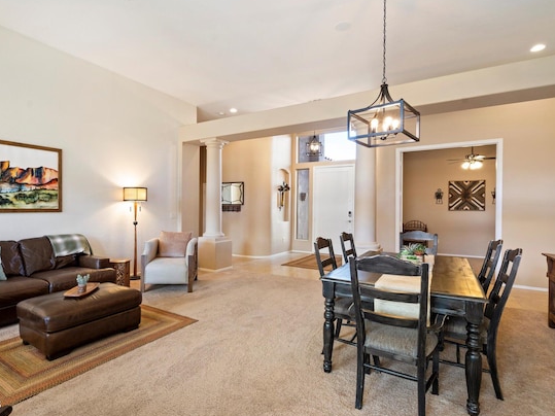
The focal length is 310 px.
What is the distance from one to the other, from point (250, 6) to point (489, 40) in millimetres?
2902

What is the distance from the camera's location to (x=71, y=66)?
4.23 m

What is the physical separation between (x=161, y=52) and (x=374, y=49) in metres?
2.84

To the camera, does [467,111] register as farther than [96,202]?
Yes

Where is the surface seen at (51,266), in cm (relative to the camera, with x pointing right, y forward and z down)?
(-292, 378, 75)

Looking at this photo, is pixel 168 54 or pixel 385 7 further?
pixel 168 54

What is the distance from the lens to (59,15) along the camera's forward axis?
3.29 metres

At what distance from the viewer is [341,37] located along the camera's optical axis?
375 centimetres

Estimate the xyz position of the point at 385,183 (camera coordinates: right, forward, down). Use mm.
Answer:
(2165, 6393, -494)

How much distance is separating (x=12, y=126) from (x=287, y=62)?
3.73m

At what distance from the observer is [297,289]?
4.72 metres

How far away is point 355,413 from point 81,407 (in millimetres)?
1697

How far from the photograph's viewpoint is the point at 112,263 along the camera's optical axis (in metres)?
4.14

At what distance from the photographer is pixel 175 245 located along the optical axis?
4958mm

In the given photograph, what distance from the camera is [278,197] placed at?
819cm

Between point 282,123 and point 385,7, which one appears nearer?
point 385,7

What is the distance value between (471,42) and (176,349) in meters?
4.76

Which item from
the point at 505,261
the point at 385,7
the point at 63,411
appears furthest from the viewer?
the point at 385,7

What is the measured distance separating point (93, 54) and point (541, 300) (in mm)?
7226

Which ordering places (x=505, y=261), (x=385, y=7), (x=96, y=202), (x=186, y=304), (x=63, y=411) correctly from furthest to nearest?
(x=96, y=202) > (x=186, y=304) > (x=385, y=7) > (x=505, y=261) > (x=63, y=411)

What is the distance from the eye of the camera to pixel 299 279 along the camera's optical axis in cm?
541

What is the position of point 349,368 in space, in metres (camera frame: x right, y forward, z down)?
(0.55, 2.47, 1.25)

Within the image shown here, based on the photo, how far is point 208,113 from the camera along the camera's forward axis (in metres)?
6.87
